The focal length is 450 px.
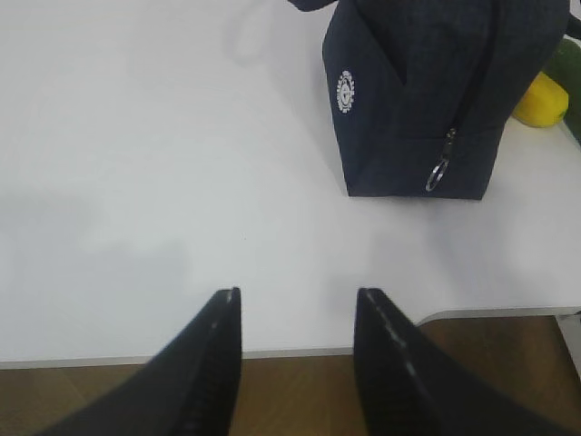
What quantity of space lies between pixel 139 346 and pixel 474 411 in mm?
304

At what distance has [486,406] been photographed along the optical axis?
6.8 centimetres

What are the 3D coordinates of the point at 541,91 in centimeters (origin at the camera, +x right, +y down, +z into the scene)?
(25.9, -11.6, 46.6)

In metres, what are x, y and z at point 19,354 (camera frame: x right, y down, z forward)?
(-0.192, 0.107, 0.319)

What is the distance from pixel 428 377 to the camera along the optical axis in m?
0.077

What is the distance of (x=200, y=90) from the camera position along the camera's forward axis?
478 mm

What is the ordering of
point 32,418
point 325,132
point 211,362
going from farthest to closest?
point 325,132 → point 32,418 → point 211,362

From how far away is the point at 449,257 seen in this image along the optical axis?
0.389 m

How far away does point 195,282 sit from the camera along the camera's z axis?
35.8 cm

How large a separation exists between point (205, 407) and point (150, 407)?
0.045 feet

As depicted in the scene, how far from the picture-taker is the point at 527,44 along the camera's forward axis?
0.305m

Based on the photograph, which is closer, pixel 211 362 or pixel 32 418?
pixel 211 362

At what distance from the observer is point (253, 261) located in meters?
0.372

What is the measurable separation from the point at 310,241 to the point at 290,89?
18.9 centimetres

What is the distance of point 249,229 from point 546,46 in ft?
0.859

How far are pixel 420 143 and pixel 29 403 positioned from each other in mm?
345

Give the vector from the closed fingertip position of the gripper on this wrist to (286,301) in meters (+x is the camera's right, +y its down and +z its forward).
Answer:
(-0.006, 0.046, 0.234)

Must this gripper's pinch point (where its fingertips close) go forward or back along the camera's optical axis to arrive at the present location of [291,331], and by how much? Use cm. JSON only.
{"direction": "forward", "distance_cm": 22.2}

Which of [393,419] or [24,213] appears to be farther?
[24,213]

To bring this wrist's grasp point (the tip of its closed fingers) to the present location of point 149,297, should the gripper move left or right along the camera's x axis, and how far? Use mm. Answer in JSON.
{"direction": "left", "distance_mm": 112}

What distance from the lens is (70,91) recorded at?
46.3 centimetres

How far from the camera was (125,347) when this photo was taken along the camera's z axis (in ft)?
1.072

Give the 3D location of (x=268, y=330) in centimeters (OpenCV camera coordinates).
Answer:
(-1.7, 9.7, 34.1)

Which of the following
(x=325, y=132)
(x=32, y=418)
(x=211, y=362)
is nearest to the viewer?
(x=211, y=362)

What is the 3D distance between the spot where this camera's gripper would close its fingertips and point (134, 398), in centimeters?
5.8

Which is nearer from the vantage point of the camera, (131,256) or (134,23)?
(131,256)

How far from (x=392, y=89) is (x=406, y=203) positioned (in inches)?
4.95
